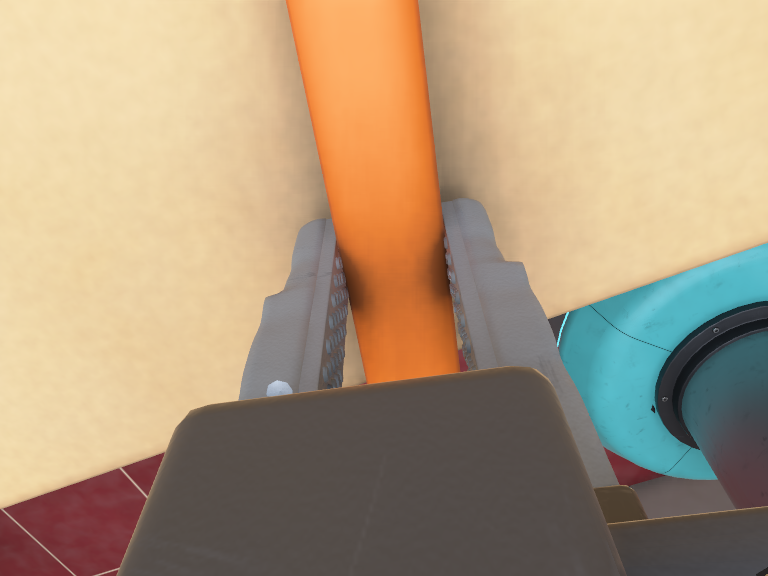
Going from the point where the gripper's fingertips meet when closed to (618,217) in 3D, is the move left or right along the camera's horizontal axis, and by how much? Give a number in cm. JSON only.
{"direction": "right", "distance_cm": 6.3}

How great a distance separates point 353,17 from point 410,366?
83mm

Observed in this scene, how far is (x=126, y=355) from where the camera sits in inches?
7.83

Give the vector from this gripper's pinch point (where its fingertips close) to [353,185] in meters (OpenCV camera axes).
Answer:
(-0.009, -0.008, -0.034)

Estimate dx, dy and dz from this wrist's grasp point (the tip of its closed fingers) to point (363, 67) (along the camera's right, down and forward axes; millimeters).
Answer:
(-7, -29, -47)

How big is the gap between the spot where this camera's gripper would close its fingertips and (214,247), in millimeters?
52

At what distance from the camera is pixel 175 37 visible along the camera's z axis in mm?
151

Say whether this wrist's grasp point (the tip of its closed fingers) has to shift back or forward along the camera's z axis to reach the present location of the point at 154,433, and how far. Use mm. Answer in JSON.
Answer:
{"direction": "forward", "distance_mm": 48}

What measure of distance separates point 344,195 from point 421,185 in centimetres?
1.7

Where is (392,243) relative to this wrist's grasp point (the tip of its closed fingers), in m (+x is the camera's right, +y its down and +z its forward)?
(-0.001, 0.004, -0.028)

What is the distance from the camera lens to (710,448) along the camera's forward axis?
571mm

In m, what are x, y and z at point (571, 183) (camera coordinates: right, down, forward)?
(0.051, -0.028, 0.170)

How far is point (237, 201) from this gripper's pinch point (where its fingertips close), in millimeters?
44

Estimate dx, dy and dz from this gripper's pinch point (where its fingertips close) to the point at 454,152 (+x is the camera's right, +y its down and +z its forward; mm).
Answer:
(16, -22, -3)

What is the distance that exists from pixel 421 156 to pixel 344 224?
2.3 cm

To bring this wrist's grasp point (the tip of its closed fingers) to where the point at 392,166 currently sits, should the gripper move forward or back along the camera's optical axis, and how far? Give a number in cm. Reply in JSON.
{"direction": "back", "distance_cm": 3.7}

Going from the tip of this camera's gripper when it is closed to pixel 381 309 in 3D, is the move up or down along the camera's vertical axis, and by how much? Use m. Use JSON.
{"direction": "down", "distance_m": 0.019}

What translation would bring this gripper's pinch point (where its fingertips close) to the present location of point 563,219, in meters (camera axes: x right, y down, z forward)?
(0.048, -0.006, 0.007)

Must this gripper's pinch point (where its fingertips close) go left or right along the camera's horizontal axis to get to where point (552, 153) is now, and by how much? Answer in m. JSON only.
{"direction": "right", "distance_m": 0.042}

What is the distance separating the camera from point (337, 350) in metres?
0.129
